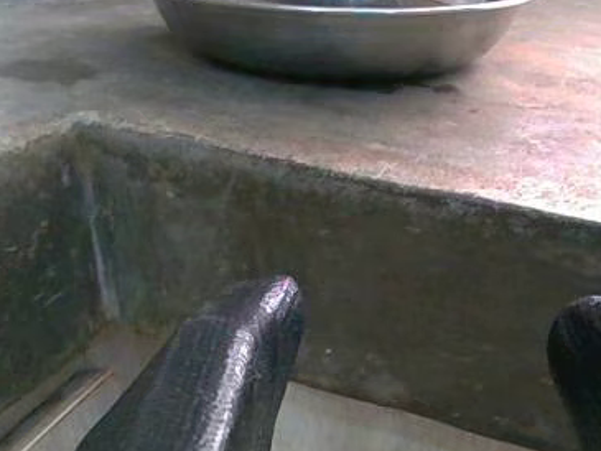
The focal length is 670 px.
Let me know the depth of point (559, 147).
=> 19.5 centimetres
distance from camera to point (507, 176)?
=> 17.5 centimetres
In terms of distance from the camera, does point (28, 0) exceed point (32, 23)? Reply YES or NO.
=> YES
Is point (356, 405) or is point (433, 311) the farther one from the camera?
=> point (356, 405)
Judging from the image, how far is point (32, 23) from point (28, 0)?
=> 6.2 centimetres
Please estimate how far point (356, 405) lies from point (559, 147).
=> 10.6 centimetres
